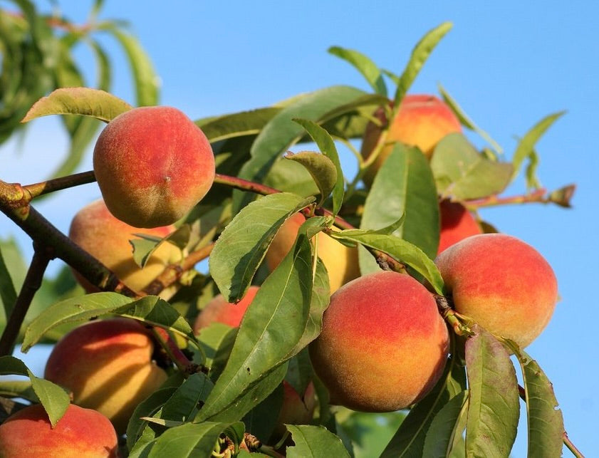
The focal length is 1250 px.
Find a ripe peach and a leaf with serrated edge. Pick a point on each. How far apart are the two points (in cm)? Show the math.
Ripe peach: at (380, 343), depth ≈ 62.5 cm
Leaf with serrated edge: at (268, 327), depth ≈ 57.5 cm
Gap in the image plane ≈ 5.6 cm
Depth gap = 62.5 - 57.5 = 5.0 cm
Straight-line distance = √(gap in the image plane² + depth gap²) = √(5.6² + 5.0²) = 7.5 cm
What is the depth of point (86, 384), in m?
0.735
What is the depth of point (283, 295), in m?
0.590
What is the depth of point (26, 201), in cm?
64.3
